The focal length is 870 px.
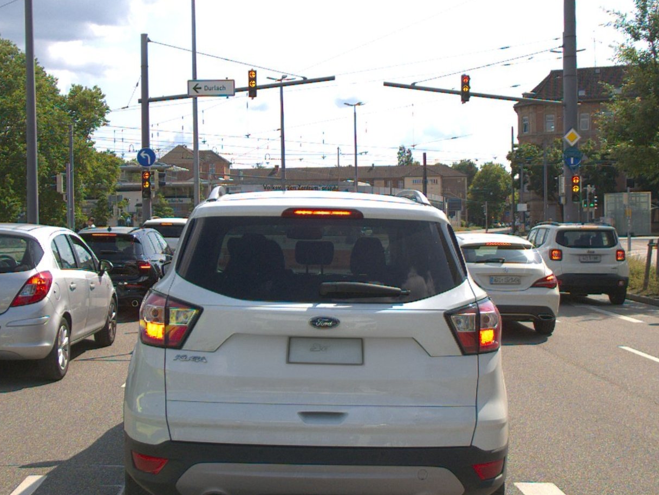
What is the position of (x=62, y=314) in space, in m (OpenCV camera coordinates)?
(-2.54, 0.60, 8.21)

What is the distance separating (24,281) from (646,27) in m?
16.8

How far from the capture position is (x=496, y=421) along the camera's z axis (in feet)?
12.2

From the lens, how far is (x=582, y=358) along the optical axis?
35.4 ft

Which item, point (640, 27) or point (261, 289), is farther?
point (640, 27)

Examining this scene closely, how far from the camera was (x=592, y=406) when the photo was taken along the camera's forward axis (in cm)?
780

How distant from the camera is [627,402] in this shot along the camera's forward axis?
26.4 feet

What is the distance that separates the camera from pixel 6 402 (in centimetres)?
747

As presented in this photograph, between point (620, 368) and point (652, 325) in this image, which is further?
point (652, 325)

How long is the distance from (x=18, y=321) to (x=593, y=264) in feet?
43.7

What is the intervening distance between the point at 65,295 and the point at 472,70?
22.1 metres

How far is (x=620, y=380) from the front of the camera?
30.3ft

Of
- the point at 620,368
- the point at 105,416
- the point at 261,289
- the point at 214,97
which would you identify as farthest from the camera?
the point at 214,97

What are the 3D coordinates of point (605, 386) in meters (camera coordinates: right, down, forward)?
(2.75, 1.32, 8.93)

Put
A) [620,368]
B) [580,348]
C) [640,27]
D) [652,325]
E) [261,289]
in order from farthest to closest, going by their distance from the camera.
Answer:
[640,27] > [652,325] > [580,348] > [620,368] > [261,289]

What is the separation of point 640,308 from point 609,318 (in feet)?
8.48

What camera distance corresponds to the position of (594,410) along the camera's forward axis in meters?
7.66

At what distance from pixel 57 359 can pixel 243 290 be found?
5245 mm

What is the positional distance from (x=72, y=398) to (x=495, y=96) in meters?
23.3

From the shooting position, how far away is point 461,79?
28.2 m

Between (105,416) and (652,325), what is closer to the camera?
(105,416)

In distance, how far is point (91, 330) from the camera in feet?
31.7

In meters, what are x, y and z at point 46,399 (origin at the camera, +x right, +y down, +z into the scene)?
(-2.46, 1.26, 7.52)
